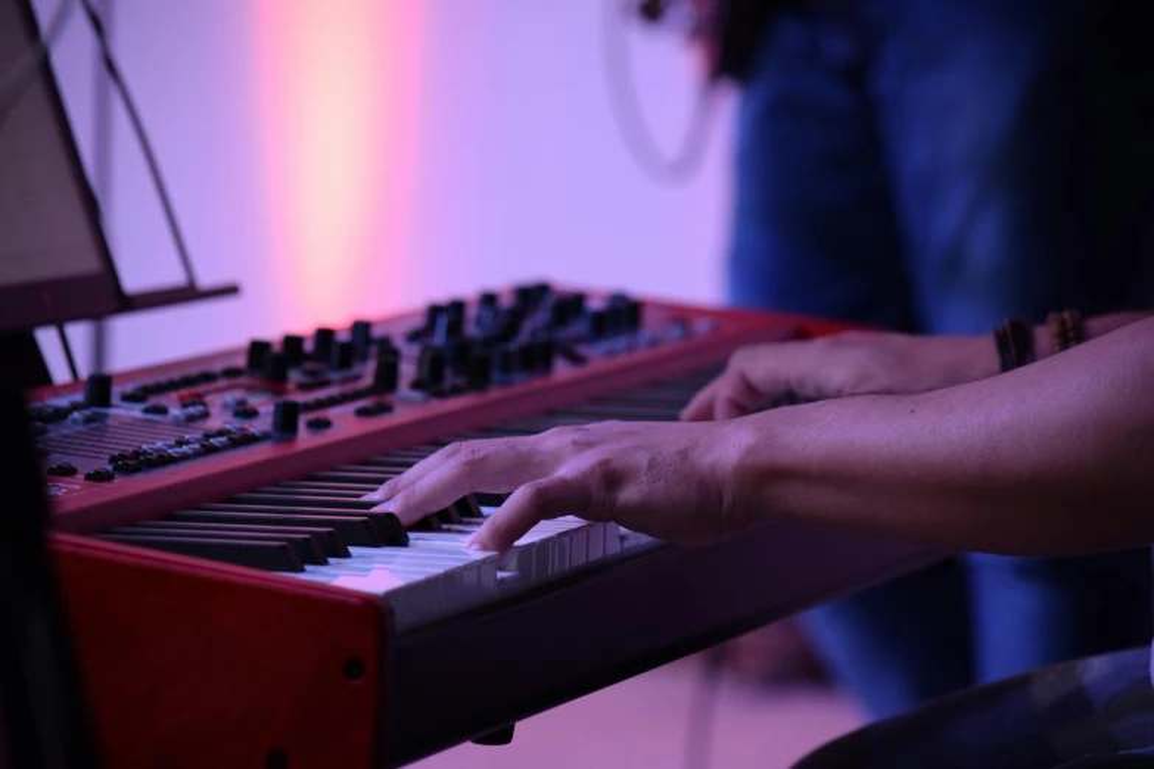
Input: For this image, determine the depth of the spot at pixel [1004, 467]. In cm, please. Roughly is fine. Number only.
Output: 96
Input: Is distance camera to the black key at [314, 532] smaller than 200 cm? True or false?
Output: True
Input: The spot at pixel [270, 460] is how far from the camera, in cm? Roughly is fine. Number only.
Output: 106
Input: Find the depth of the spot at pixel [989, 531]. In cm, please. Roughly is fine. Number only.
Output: 98
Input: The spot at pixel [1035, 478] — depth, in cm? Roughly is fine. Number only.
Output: 95
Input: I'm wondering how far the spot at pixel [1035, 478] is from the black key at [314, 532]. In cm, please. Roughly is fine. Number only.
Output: 29
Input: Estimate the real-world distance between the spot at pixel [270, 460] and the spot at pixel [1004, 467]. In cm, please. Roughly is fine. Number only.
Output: 33
